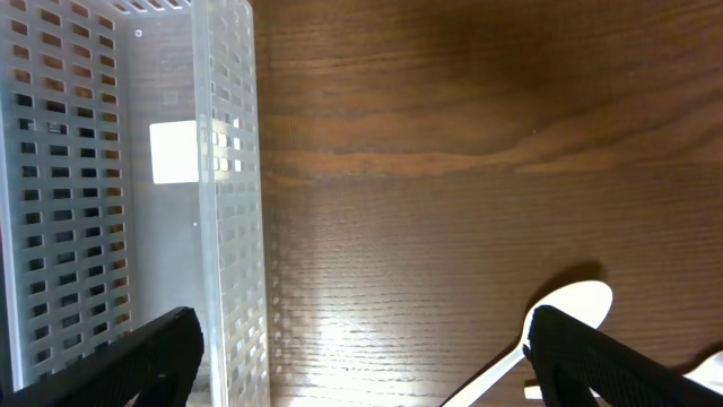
Lateral shift needed to align the end effector with the white spoon near <583, 299>?
Answer: Right 5.7in
What's the depth to the white spoon near <583, 299>?
Answer: 9.3in
